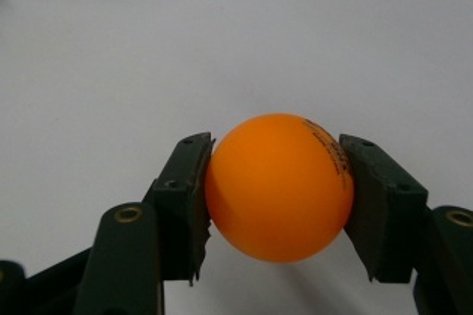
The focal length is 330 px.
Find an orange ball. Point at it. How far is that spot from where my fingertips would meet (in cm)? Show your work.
Where the fingertips would meet: at (267, 153), depth ≈ 11.2 cm
Orange ball: at (279, 183), depth ≈ 7.4 cm
Ahead = object depth − fingertip depth = 7.4 − 11.2 = -3.8 cm
Right of the fingertips ≈ 0.0 cm
Down from the fingertips ≈ 0.5 cm
Straight-line distance = √(ahead² + right² + down²) = √((-3.8)² + 0.0² + 0.5²) = 3.8 cm
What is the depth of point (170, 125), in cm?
17.4
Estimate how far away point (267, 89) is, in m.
0.18
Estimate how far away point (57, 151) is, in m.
0.17
